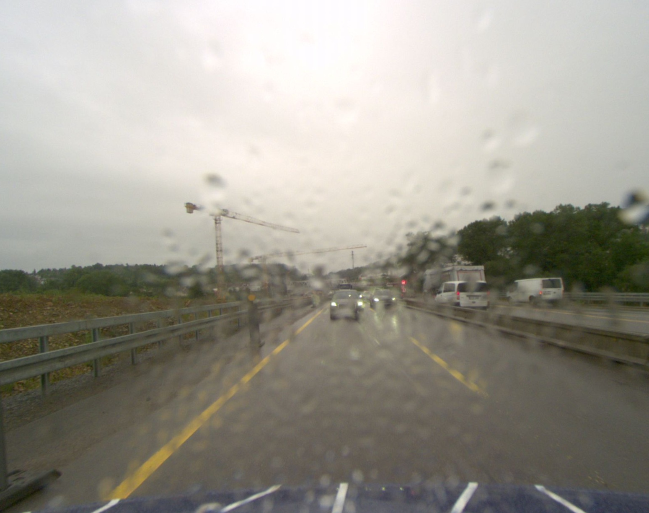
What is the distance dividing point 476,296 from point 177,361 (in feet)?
48.5

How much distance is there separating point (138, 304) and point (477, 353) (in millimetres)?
20509

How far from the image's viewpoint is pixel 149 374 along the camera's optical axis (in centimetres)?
828

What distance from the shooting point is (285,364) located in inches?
333

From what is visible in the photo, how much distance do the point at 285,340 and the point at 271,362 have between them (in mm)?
3866

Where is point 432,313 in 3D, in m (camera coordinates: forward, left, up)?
(21.31, -6.26, -3.25)

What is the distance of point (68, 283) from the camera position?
60.5 ft

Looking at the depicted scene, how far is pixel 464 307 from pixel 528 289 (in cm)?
1203

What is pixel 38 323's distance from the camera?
48.3 ft

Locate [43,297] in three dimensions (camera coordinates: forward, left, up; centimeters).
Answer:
(1827, 1290, -195)

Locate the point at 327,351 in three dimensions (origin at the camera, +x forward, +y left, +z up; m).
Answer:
(9.99, -0.10, -2.53)

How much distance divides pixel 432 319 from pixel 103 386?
14590 millimetres

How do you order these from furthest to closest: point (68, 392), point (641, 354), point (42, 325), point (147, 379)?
1. point (42, 325)
2. point (147, 379)
3. point (68, 392)
4. point (641, 354)

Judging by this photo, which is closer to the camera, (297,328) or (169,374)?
(169,374)

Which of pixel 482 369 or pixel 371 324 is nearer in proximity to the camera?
pixel 482 369

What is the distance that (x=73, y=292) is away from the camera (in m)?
20.2

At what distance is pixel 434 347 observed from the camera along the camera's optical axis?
1019 centimetres

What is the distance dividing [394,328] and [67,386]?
1106 cm

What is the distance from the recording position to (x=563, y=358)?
8.23m

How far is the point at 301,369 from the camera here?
792 cm

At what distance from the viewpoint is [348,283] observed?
79.5 m

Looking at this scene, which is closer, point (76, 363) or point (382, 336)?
point (76, 363)

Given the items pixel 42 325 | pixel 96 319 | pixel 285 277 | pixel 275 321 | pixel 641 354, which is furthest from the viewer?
pixel 285 277
